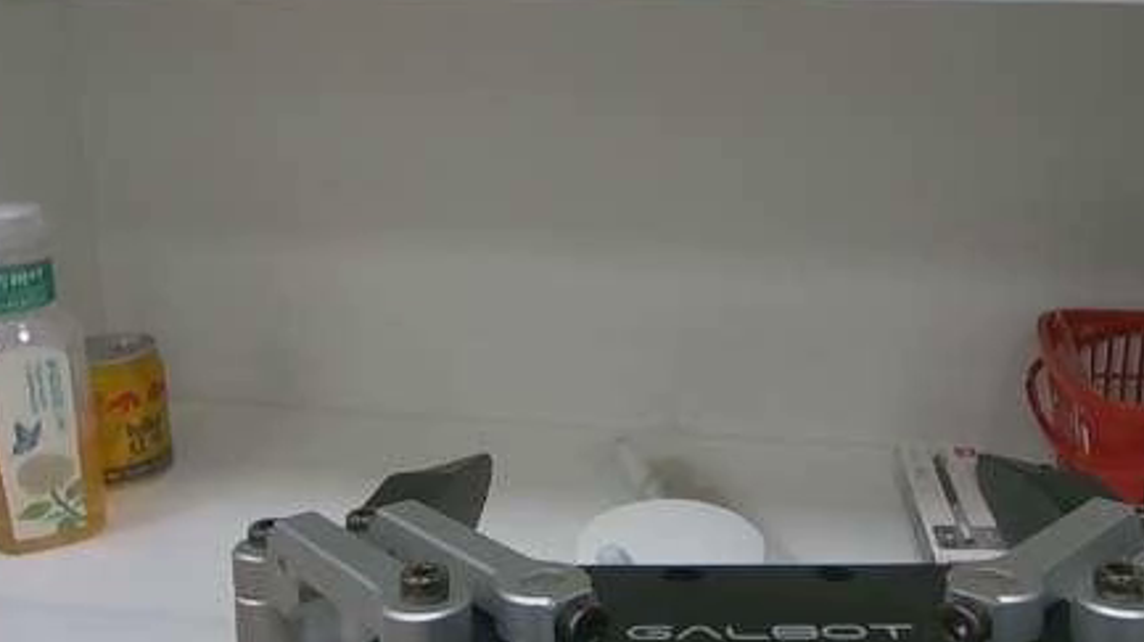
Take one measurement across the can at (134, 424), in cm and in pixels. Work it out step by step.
Real size ≈ 9.6 cm
Endpoints: (121, 335), (142, 476)
Apparent size = √((142 − 121)² + (476 − 335)²) = 143 px
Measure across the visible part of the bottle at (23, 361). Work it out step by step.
Real size ≈ 20.5 cm
Endpoints: (0, 203), (51, 546)
Apparent size = √((51 − 0)² + (546 − 203)²) = 347 px
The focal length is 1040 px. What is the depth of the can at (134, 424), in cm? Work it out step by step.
Depth = focal length × real size ÷ apparent size = 1040 × 9.6 ÷ 143 = 69.8 cm
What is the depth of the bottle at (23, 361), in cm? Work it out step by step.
Depth = focal length × real size ÷ apparent size = 1040 × 20.5 ÷ 347 = 61.4 cm
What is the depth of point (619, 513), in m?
0.483
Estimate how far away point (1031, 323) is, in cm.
72.7
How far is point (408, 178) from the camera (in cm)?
76.2
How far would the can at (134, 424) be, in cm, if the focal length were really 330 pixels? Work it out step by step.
Depth = focal length × real size ÷ apparent size = 330 × 9.6 ÷ 143 = 22.2 cm
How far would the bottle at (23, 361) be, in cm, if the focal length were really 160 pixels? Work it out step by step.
Depth = focal length × real size ÷ apparent size = 160 × 20.5 ÷ 347 = 9.5 cm
